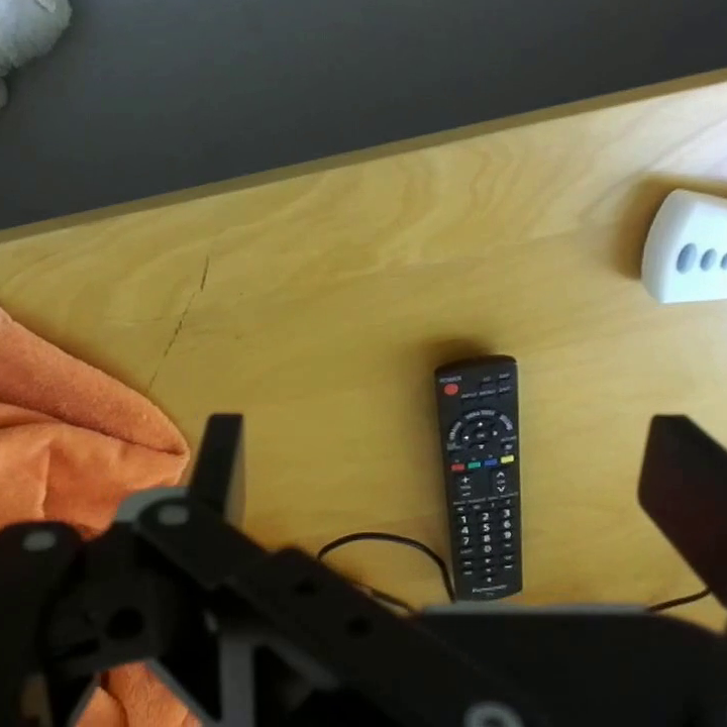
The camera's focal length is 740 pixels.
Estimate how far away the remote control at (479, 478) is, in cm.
48.3
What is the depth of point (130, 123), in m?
0.609
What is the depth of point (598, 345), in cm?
46.3
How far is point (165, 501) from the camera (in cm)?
11.6
